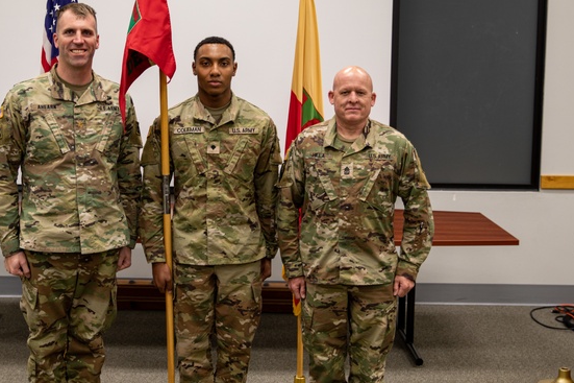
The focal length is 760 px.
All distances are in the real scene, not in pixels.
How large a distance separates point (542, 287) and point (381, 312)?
8.53 feet

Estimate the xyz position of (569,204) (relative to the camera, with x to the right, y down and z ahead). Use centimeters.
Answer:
(174, 7, 495)

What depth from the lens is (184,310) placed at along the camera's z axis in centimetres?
281

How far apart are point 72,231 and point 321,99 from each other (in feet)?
4.81

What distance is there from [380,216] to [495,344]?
1899 millimetres

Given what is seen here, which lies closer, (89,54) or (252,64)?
(89,54)

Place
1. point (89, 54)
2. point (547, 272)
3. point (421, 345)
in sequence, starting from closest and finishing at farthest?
point (89, 54) < point (421, 345) < point (547, 272)

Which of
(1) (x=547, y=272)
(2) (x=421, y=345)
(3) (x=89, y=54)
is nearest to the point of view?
(3) (x=89, y=54)

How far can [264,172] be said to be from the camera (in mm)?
2863

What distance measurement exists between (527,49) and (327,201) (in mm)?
2724

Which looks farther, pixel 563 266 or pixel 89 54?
pixel 563 266

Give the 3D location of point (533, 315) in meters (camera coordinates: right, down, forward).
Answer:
(1.47, 0.73, 4.80)

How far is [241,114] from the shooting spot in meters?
2.80

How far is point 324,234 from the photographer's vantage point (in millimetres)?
2705

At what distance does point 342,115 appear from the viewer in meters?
2.65

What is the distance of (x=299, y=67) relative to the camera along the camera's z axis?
11.6 ft

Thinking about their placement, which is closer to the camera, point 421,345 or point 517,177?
point 421,345

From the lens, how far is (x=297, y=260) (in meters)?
2.77

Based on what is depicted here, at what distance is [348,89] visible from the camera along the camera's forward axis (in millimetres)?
2614

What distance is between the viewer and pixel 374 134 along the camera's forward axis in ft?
8.90

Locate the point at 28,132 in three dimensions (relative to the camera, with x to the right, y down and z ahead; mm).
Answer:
(-898, -204, 2581)

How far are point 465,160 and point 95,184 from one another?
295 centimetres

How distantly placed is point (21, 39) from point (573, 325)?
11.8 ft
